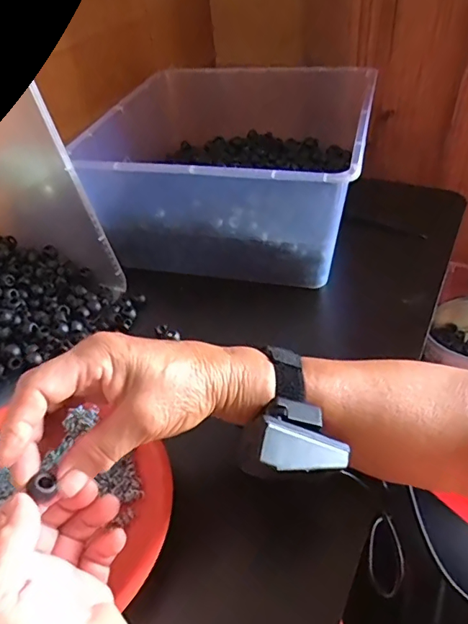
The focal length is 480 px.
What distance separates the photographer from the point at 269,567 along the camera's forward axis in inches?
14.32

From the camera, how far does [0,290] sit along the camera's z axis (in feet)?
1.613

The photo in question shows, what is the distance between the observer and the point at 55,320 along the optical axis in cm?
47.2

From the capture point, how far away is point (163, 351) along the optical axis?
28.4 cm

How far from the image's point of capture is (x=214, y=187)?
0.489 meters

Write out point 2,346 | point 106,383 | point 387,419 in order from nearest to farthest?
point 106,383 → point 387,419 → point 2,346

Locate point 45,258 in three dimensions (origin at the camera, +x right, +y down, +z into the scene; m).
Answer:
(-0.207, -0.059, 0.524)

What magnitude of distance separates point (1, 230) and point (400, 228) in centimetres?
46.3

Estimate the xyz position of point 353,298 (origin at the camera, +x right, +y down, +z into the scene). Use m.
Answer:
(0.130, -0.015, 0.523)

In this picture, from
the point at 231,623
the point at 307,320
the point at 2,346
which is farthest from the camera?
the point at 307,320

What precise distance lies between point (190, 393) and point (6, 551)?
0.118m

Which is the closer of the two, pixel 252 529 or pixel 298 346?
pixel 252 529

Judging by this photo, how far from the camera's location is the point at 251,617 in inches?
13.83

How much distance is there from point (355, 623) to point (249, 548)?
24.5 cm

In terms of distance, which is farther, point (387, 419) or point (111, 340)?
point (387, 419)

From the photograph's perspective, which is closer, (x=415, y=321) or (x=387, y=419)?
(x=387, y=419)

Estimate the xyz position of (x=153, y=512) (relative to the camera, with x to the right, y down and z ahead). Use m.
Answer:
(-0.056, 0.139, 0.332)

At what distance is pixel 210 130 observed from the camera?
69.7cm

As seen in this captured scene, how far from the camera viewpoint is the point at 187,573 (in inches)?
14.50

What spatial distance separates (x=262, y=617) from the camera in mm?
351

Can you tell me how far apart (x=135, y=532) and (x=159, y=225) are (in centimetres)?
30.9

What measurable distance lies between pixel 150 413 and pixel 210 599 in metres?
0.188

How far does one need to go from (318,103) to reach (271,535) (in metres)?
0.522
